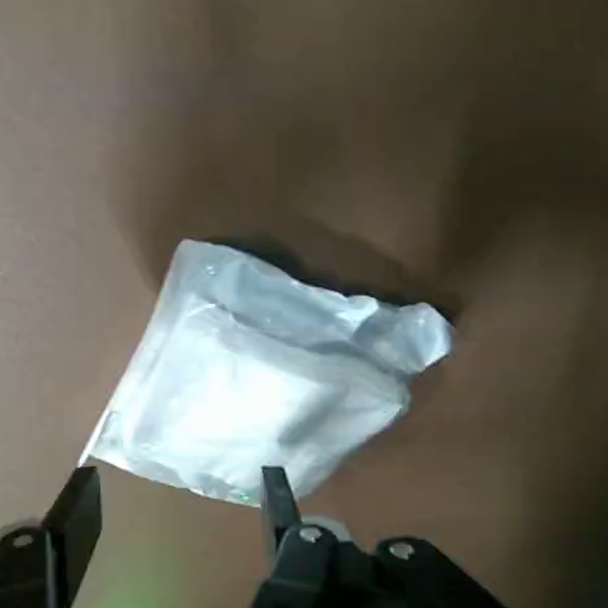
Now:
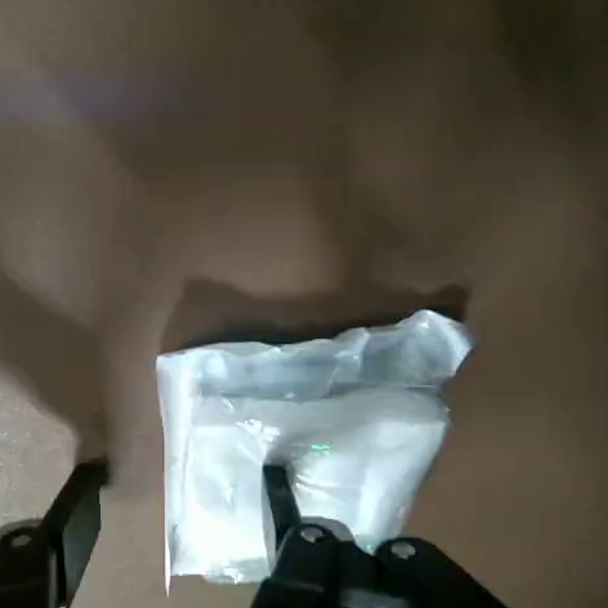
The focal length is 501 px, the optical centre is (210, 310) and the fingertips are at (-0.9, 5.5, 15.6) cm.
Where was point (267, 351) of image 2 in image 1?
[284, 279]
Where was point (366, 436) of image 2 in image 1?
[330, 394]
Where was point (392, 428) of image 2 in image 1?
[356, 395]
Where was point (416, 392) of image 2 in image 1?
[388, 372]
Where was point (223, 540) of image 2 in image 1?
[158, 445]
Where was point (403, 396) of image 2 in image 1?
[376, 371]
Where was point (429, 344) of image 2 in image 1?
[417, 334]
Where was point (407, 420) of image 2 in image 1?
[372, 393]
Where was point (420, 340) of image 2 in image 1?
[411, 328]
